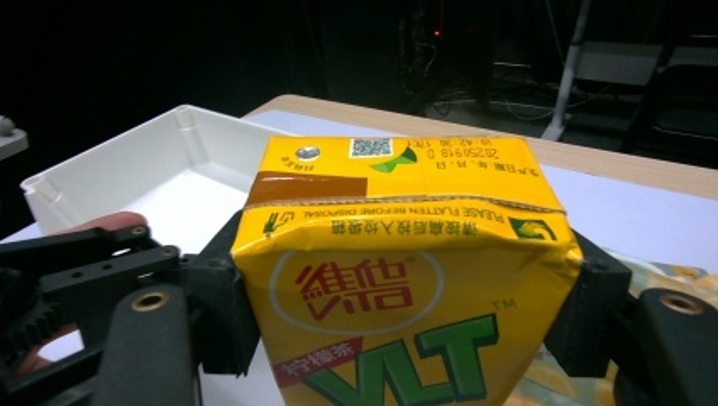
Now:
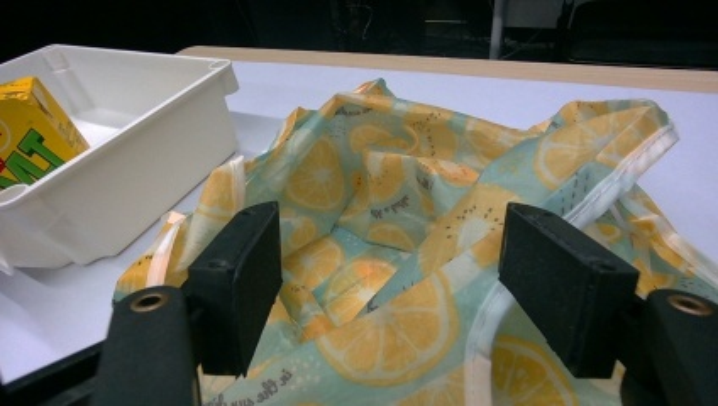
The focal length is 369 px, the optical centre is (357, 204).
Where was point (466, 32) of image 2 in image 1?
[529, 77]
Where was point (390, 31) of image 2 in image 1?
[453, 70]
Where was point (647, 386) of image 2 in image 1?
on the gripper
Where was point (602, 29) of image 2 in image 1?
[694, 98]
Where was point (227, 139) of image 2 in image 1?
hidden
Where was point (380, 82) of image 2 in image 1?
hidden
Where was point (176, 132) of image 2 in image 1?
hidden
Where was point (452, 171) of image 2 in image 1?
hidden
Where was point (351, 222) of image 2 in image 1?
hidden
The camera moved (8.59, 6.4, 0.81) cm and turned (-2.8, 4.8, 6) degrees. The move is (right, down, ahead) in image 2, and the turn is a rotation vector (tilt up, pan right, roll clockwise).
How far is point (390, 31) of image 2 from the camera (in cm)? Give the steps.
Same point in image 1: (453, 70)
Lens distortion: small
With the camera's turn undone = (453, 70) rotated by (2.8, -4.8, -6) degrees = (407, 44)
Disparity in x = 407 - 390 = 17 px
Pixels from centre = 407 - 357 = 50 px
Depth = (focal length * move right - pixels from centre * move ahead) / disparity = (369 * 8.59 - 50 * 0.81) / 17 = (3169.71 - 40.5) / 17 = 3129.21 / 17 = 184.1 cm
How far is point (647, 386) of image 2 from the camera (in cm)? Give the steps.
Same point in image 1: it moves with the camera, so can't triangulate
Depth by eye ≈ 6.0 cm
